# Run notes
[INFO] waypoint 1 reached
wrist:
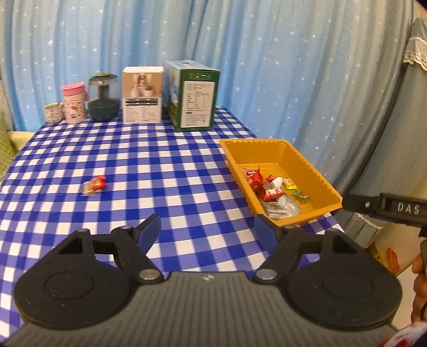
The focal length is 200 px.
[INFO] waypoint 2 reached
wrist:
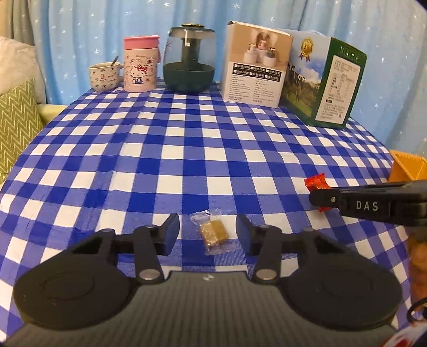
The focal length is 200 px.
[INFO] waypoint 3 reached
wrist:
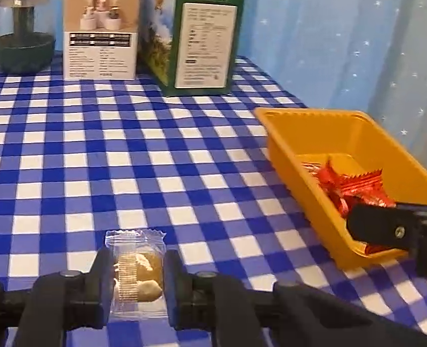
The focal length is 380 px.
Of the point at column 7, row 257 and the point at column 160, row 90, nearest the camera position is the point at column 7, row 257.
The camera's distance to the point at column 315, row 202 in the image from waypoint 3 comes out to 39.9 centimeters.
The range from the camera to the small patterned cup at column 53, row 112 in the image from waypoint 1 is 55.2 centimeters.
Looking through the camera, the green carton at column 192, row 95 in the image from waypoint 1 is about 56.0 centimeters away.
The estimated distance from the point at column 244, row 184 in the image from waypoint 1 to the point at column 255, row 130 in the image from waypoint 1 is 71.9 centimeters.
